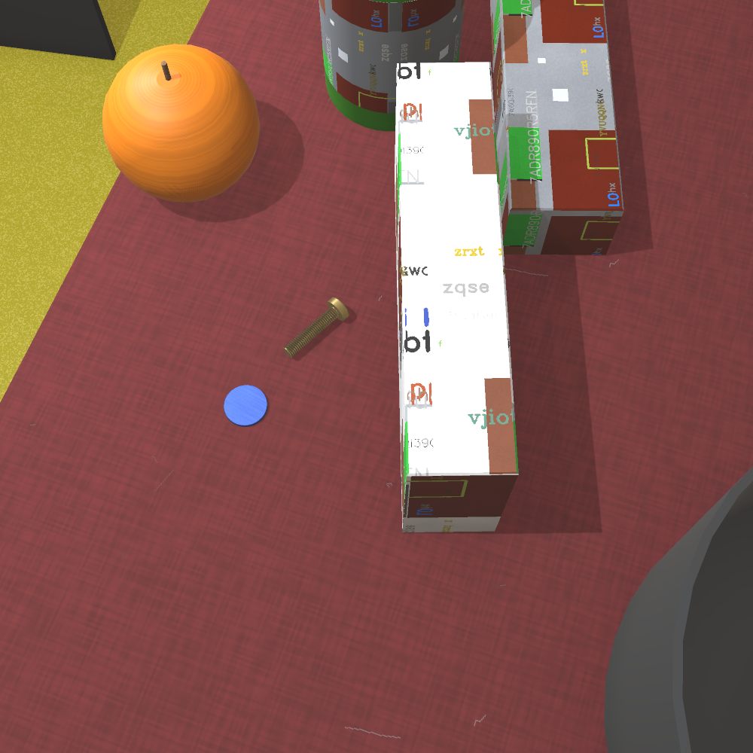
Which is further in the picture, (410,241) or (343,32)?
(343,32)

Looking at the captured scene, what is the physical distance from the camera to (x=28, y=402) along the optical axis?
1.508 ft

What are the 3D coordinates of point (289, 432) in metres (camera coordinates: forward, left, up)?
(0.453, 0.039, -0.025)

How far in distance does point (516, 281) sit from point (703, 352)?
0.301 ft

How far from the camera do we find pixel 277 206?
0.498 m

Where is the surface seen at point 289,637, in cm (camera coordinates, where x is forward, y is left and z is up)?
(42.0, 3.6, -10.7)

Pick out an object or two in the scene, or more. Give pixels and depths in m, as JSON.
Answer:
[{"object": "coin", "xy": [245, 406], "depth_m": 0.456}]

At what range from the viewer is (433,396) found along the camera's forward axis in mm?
369

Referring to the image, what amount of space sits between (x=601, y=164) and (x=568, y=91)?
42 millimetres

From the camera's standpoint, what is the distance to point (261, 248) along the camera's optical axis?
1.604 feet

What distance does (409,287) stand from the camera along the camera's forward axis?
38.6 centimetres

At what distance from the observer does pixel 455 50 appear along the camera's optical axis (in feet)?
1.597

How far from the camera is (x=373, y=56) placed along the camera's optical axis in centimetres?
46.3

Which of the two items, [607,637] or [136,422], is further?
[136,422]

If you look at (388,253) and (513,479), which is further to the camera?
(388,253)

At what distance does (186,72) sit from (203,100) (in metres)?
0.015

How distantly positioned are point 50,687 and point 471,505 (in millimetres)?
185

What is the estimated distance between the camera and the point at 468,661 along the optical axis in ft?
1.363
